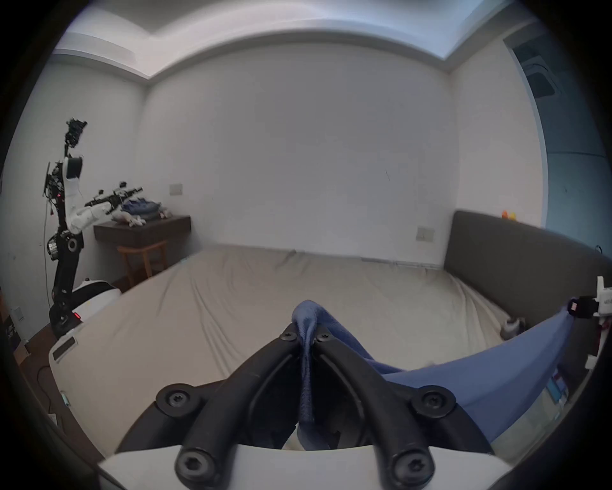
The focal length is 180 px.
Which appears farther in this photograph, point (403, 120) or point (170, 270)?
point (403, 120)

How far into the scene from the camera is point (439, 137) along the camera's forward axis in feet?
3.40

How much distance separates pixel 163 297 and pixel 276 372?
34.13 inches

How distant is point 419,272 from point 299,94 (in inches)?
63.16

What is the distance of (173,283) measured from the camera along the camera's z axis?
0.75m

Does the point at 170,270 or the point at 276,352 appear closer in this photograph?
the point at 276,352

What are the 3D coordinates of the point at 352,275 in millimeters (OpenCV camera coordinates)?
(279, 176, 1066)

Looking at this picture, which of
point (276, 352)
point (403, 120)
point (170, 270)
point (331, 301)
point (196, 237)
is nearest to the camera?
point (276, 352)

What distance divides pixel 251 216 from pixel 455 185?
5.582ft

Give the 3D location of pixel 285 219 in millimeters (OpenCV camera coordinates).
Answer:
(-156, -202, 1347)

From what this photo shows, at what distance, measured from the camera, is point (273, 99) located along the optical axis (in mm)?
1090

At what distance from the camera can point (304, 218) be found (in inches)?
52.45

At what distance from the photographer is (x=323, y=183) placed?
1252 millimetres

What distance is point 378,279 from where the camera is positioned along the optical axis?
101.6 cm

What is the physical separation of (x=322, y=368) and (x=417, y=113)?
169.3 centimetres

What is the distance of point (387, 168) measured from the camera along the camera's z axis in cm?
117.2

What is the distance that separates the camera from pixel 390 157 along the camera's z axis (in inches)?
45.14

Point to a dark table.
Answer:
(141, 229)
